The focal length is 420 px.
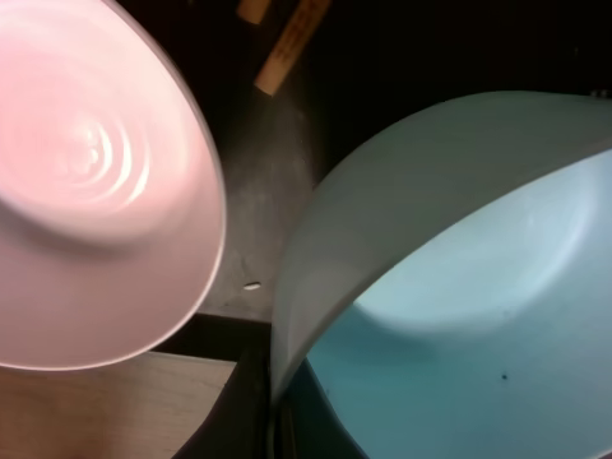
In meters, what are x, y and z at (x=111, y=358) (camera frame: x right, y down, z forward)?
(-0.060, 0.040, 0.122)

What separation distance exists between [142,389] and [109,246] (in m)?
0.092

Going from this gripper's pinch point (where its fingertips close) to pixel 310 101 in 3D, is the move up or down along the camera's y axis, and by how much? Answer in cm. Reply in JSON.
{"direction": "up", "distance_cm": 7.6}

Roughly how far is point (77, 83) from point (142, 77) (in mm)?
21

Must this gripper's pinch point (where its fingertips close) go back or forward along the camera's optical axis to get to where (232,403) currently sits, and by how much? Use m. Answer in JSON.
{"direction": "back", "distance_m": 0.026}

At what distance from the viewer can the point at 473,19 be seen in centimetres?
12.8

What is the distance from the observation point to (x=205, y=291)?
0.112 metres

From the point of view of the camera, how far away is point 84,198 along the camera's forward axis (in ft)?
0.477

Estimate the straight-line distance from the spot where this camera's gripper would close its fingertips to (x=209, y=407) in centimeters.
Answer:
14.2

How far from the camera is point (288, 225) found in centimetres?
15.8

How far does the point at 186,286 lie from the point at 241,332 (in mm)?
69

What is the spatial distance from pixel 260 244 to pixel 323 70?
68 millimetres

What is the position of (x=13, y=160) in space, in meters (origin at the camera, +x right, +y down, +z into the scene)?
(-0.103, -0.024, 0.136)

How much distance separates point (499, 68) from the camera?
136mm

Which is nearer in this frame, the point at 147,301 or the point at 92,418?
the point at 147,301

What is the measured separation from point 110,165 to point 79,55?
36mm

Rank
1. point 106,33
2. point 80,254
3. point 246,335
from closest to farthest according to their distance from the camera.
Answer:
1. point 106,33
2. point 80,254
3. point 246,335

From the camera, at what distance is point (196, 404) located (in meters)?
0.215

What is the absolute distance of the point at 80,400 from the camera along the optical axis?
0.681ft

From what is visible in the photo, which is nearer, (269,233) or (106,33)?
(106,33)

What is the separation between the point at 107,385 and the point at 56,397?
0.031 m

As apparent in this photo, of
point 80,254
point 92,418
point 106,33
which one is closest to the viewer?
point 106,33

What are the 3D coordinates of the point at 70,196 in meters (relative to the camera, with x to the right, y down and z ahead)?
(-0.087, -0.012, 0.145)

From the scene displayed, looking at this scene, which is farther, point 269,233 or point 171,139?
point 269,233

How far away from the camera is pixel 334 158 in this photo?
0.146 m

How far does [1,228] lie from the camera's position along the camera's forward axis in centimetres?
14.3

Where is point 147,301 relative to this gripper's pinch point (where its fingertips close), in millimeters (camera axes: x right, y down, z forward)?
(-44, -11, 38)
